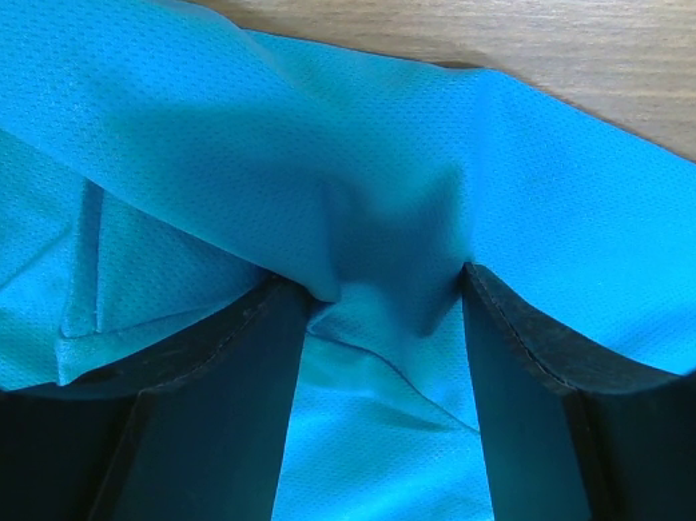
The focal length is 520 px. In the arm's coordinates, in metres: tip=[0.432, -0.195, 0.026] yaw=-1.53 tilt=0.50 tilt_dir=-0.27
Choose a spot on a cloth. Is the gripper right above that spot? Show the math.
Cloth: at (170, 154)
Where the gripper would land: (384, 272)
Offset right in the picture ~ -0.047 m
Offset up in the picture ~ 0.042 m
Picture right, in the arm's axes = (cos(yaw), sin(yaw)) = (cos(-1.53), sin(-1.53)) = (0.041, -0.999)
Picture up, in the arm's axes = (-sin(yaw), cos(yaw)) = (0.999, 0.041)
Move = offset right * picture right + offset up * picture up = -0.047 * (0.041, -0.999) + 0.042 * (0.999, 0.041) = (0.040, 0.049) m
Goal = tip + move = (0.432, -0.195) + (0.040, 0.049) = (0.472, -0.146) m
Distance to move = sqrt(0.040**2 + 0.049**2) = 0.063 m
Lined up (within 0.02 m)? 0.063 >= 0.02, so no
